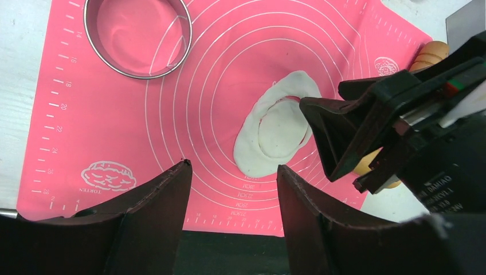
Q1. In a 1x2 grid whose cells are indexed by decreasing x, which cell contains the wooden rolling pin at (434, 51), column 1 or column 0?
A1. column 0

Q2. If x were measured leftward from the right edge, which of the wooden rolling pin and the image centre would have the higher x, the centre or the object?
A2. the centre

